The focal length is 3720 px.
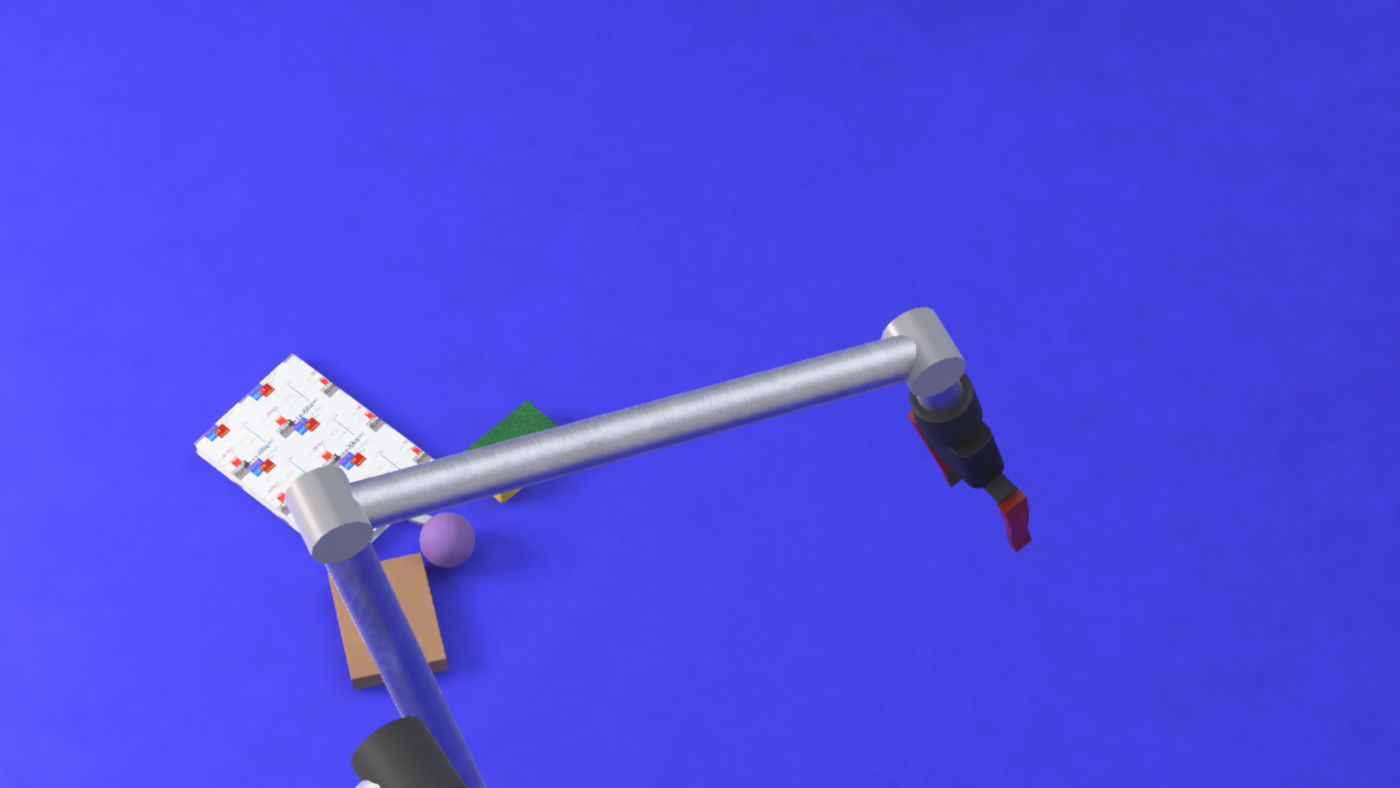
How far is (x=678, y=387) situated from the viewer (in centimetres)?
393.1

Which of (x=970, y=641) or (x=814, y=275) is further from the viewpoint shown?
(x=814, y=275)

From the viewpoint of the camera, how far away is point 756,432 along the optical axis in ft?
12.79

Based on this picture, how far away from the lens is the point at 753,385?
3089 mm

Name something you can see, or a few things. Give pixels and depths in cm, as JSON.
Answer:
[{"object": "book", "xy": [301, 437], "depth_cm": 388.4}]

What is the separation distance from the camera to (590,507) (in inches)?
151.67

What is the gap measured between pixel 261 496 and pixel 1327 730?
111.2 centimetres

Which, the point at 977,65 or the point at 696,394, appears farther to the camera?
the point at 977,65

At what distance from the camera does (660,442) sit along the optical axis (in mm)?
3047

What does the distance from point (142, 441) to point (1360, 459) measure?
1.27 metres

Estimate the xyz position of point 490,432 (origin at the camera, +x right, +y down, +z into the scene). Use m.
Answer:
(-0.218, 0.040, 3.867)

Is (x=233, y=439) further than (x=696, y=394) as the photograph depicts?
Yes

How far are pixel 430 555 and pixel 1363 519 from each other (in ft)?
3.15

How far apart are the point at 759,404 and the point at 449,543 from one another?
764 mm

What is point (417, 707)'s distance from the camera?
10.477ft

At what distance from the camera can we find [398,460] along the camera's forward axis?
3.87 metres

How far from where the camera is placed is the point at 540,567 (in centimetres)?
381.4

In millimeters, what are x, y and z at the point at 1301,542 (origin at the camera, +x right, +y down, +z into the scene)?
(618, 152, 3816)
